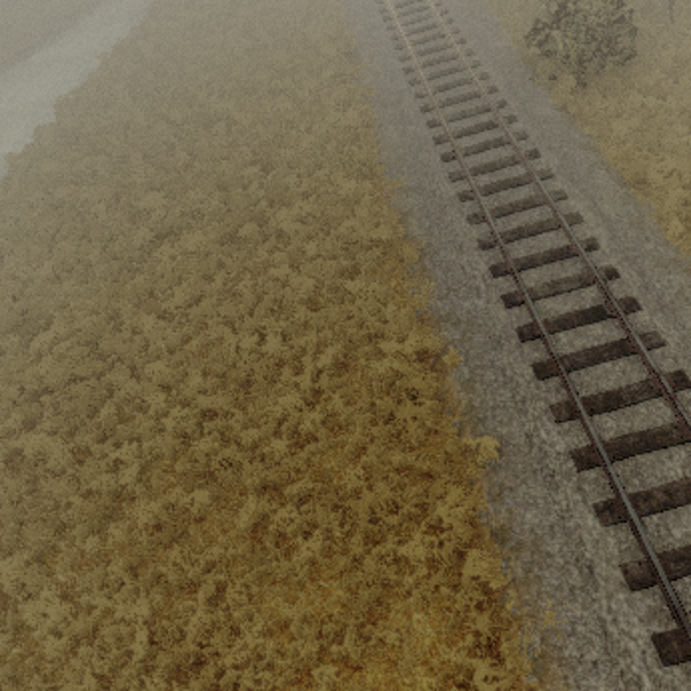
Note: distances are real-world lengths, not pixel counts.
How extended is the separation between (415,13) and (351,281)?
14.7m

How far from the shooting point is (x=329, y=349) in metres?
14.5

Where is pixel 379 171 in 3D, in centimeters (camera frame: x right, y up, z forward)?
(103, 520, 1850)

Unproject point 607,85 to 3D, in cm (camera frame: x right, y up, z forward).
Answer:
(806, 800, 1856)

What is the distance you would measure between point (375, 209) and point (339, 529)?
9106mm

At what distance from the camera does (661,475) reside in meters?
10.5

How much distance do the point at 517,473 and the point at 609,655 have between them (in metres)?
3.02

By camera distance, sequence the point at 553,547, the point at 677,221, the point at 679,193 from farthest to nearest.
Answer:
the point at 679,193 > the point at 677,221 > the point at 553,547

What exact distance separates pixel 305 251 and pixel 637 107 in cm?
1047

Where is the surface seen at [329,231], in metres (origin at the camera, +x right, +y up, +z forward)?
(-0.42, 3.28, 17.87)

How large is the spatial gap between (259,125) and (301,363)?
11550mm

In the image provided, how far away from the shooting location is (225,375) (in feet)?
48.4

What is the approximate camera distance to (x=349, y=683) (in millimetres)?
10588

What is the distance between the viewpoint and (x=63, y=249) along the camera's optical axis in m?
20.0

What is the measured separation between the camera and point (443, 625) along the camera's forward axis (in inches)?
420

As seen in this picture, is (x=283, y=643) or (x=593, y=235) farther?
(x=593, y=235)

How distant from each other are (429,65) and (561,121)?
5967 millimetres

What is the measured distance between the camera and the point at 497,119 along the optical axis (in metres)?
18.1

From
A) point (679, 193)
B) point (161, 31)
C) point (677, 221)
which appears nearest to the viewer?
point (677, 221)

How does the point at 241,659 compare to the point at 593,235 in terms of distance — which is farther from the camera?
the point at 593,235

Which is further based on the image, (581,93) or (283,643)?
(581,93)

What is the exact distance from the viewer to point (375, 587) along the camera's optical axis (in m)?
11.3

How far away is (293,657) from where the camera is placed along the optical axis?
36.3 feet
